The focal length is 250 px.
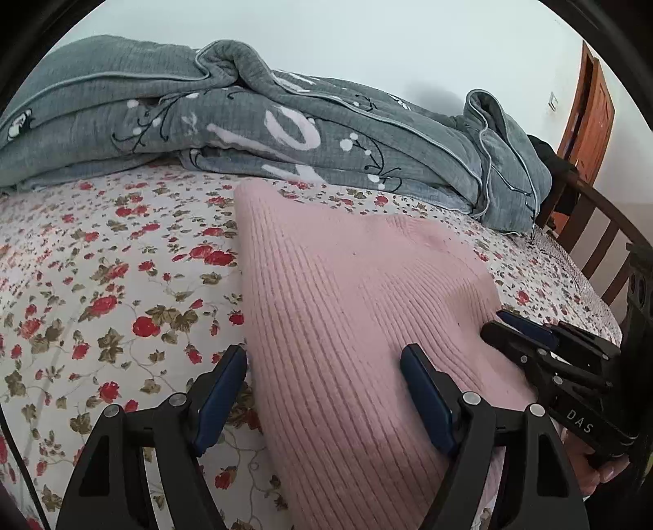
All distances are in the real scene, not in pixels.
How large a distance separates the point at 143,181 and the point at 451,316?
1.343 ft

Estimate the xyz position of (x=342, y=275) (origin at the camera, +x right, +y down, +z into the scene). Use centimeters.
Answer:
(1.1, -0.4, 13.8)

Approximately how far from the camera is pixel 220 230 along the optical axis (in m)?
0.229

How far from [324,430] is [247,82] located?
46.2cm

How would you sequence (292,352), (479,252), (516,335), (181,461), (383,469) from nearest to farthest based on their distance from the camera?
(181,461)
(383,469)
(292,352)
(516,335)
(479,252)

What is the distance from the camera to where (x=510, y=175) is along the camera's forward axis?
441 millimetres

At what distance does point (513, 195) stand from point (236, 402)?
2.208ft

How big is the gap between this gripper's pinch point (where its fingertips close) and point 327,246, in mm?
64

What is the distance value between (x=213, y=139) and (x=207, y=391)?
356 millimetres

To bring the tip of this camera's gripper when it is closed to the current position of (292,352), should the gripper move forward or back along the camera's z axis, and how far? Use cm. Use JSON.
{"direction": "back", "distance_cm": 3.2}

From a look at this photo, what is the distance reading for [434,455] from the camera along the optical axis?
0.231ft

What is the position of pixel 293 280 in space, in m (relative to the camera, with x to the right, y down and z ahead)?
(-0.014, -0.001, 0.123)

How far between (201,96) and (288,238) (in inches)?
12.30

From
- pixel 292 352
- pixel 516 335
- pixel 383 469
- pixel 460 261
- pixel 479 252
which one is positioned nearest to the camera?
pixel 383 469

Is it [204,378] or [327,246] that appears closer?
[204,378]

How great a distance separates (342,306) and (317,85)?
51.1 cm

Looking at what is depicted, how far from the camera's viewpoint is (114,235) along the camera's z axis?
0.183 meters

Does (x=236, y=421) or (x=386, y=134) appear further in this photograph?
(x=386, y=134)

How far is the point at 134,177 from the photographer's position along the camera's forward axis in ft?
0.924

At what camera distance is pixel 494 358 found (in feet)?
0.408

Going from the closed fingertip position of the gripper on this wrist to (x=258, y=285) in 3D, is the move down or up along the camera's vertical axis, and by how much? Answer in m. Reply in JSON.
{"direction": "up", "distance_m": 0.033}

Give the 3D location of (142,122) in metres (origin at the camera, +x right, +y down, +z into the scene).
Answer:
(-0.265, -0.237, 0.240)

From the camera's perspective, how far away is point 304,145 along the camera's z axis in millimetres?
342

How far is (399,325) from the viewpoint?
4.88 inches

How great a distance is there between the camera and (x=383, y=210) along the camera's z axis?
0.373 m

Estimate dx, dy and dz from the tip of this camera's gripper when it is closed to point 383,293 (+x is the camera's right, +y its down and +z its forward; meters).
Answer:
(0.035, -0.029, 0.008)
